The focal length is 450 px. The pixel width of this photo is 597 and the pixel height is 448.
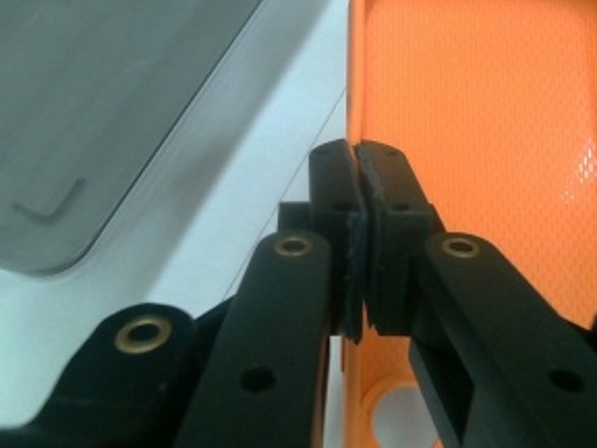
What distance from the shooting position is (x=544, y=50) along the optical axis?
0.358 feet

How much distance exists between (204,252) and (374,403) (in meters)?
0.098

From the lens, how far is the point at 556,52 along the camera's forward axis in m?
0.109

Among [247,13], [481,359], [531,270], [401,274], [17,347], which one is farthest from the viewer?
[247,13]

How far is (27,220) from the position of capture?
0.179 meters

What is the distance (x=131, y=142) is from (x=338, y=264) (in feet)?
0.446

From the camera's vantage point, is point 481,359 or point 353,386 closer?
point 481,359

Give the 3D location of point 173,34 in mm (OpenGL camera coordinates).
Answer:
(-56, 85, -204)

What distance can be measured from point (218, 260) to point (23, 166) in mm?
88

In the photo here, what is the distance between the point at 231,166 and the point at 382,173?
109 mm

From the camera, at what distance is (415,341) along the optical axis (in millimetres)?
81

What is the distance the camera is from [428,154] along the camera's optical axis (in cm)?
10.8

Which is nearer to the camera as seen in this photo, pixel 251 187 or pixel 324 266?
pixel 324 266

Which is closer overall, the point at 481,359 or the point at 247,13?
the point at 481,359

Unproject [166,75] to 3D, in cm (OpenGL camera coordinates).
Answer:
(-5.7, 6.4, -19.8)

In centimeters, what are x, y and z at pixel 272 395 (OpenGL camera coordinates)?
(-0.3, -1.9, -4.9)

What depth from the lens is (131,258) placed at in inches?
6.98

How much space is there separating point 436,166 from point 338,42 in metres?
0.122

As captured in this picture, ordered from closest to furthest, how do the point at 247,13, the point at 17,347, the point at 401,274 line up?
the point at 401,274, the point at 17,347, the point at 247,13

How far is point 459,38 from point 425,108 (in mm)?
20

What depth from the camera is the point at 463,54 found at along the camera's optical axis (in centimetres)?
11.0

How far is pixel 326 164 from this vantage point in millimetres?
95

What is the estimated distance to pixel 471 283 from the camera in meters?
0.065
